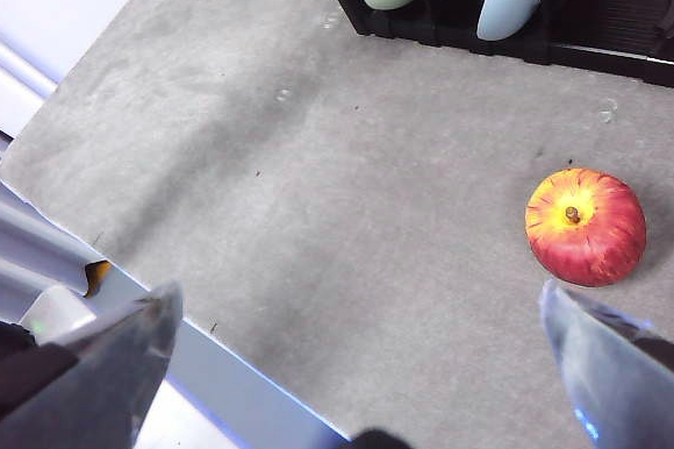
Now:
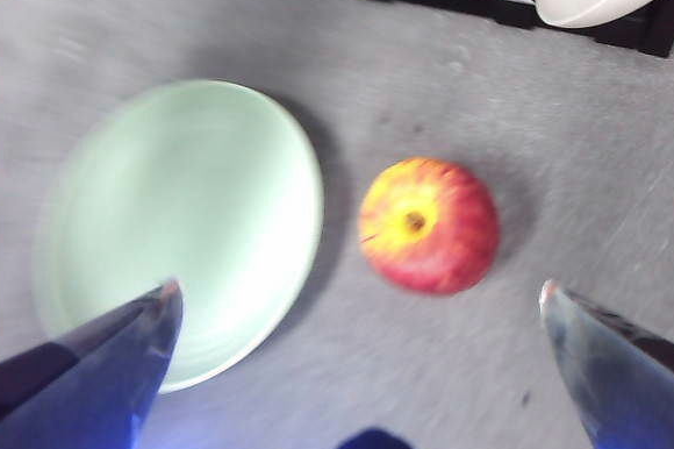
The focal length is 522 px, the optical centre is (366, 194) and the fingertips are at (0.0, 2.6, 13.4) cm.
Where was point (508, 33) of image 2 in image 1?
[653, 90]
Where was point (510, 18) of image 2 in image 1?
[656, 78]
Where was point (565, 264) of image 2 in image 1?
out of view
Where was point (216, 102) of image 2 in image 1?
[399, 134]
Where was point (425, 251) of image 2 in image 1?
[582, 236]
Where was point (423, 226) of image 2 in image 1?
[580, 218]
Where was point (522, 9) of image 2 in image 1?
[668, 69]
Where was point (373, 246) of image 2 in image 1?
[537, 230]
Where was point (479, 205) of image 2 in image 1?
[631, 203]
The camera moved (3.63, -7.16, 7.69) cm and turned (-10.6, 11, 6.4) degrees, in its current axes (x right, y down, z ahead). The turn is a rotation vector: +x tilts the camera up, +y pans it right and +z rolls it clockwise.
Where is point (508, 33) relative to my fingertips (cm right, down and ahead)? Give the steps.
Match in image 1: (653, 90)
Lens distortion: small
With the camera's turn undone = (653, 90) rotated by (10.6, -11, -6.4) degrees = (528, -28)
Shift in y = -28 - 33 = -61 px
Pixels from centre = -28 - 194 = -222 px
Depth = (focal length * move down - pixels from centre * move ahead) / shift = (522 * (-7.16) - (-222) * 7.69) / (-61) = (-3737.52 - (-1707.18)) / (-61) = -2030.34 / (-61) = 33.3 cm
Right of the camera = (x - centre x) * depth / focal length = (508 - 366) * 33.3 / 522 = 9.1 cm
Down from the camera = (y - centre y) * depth / focal length = (33 - 194) * 33.3 / 522 = -10.3 cm
Offset = (right, down, depth) - fingertips = (9.1, -10.3, 33.3) - (0.0, 2.6, 13.4) = (9.1, -12.9, 19.9) cm
Would closing now pinch that exact spot? no
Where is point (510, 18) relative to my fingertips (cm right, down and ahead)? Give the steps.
Match in image 1: (656, 78)
Lens distortion: small
With the camera's turn undone = (656, 78) rotated by (10.6, -11, -6.4) degrees = (530, -41)
Shift in y = -41 - 18 = -59 px
Pixels from centre = -41 - 194 = -235 px
Depth = (focal length * move down - pixels from centre * move ahead) / shift = (522 * (-7.16) - (-235) * 7.69) / (-59) = (-3737.52 - (-1807.15)) / (-59) = -1930.37 / (-59) = 32.7 cm
Right of the camera = (x - centre x) * depth / focal length = (510 - 366) * 32.7 / 522 = 9.0 cm
Down from the camera = (y - centre y) * depth / focal length = (18 - 194) * 32.7 / 522 = -11.0 cm
Offset = (right, down, depth) - fingertips = (9.0, -11.0, 32.7) - (0.0, 2.6, 13.4) = (9.0, -13.6, 19.3) cm
Would closing now pinch that exact spot? no
